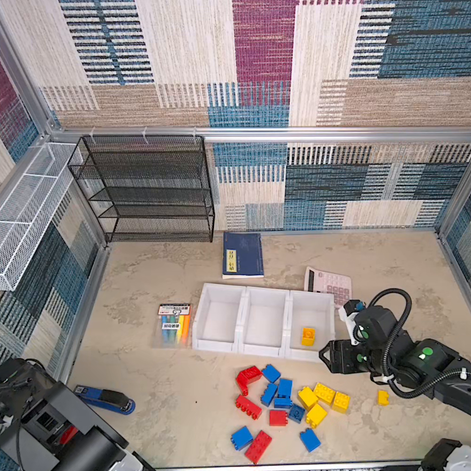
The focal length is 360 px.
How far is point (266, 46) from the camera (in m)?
0.803
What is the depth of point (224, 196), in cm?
115.4
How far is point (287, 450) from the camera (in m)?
0.804
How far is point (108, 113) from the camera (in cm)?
92.2
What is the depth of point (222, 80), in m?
0.863
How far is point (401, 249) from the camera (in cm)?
118.6
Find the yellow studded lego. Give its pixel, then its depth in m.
(323, 392), 0.864 m
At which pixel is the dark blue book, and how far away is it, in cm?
(242, 251), 116.7 cm
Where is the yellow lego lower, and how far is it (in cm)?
(316, 415), 82.9 cm
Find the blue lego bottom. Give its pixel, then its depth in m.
(310, 440), 0.805 m
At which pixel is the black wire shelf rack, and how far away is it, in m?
(140, 188), 1.113 m
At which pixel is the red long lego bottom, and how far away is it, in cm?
(254, 452), 78.4 cm
